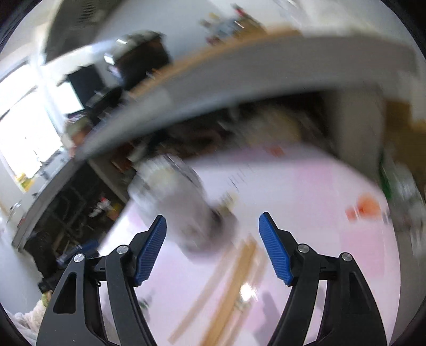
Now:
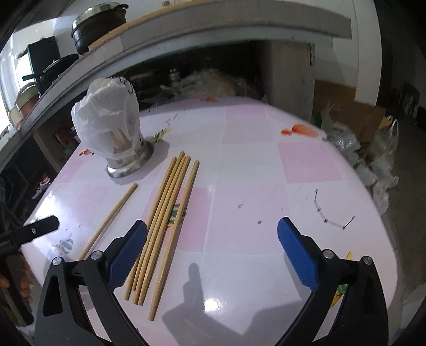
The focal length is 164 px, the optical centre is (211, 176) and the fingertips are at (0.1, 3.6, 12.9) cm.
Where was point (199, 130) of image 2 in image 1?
[266, 203]
